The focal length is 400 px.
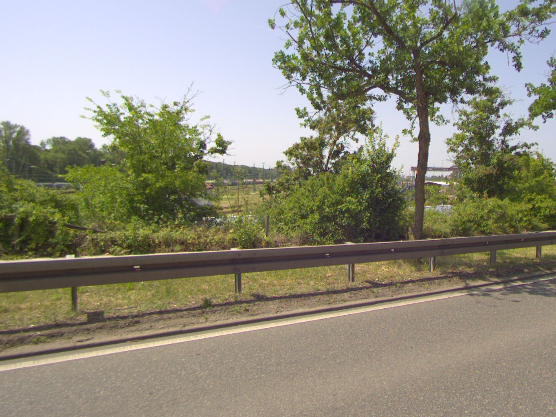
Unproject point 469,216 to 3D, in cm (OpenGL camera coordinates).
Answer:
(703, -27, -1413)

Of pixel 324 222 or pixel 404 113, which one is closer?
pixel 404 113

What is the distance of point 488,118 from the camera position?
1802 cm

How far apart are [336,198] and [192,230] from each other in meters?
4.21

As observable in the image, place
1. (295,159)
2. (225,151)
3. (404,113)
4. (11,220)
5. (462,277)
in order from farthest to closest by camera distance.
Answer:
(295,159), (225,151), (404,113), (11,220), (462,277)

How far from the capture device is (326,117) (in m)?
17.7

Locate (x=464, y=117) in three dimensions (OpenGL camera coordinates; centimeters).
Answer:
(952, 448, -1959)

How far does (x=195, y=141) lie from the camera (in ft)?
42.8

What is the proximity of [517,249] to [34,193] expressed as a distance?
11649 millimetres

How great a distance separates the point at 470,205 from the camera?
556 inches

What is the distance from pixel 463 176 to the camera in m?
18.8

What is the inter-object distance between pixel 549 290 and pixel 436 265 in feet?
6.57

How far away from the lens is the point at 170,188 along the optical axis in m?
12.0

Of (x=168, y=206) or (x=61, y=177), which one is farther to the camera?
(x=168, y=206)

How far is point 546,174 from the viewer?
1905cm

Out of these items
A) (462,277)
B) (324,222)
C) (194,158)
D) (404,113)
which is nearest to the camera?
(462,277)

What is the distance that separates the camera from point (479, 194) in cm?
1902

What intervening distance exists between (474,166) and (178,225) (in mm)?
14000

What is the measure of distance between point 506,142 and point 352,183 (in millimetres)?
11508

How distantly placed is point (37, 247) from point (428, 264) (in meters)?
7.47

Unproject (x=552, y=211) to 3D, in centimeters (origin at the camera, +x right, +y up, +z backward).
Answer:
(1275, -15, -1761)

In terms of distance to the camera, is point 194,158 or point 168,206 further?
point 194,158

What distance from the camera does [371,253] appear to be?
20.9 feet
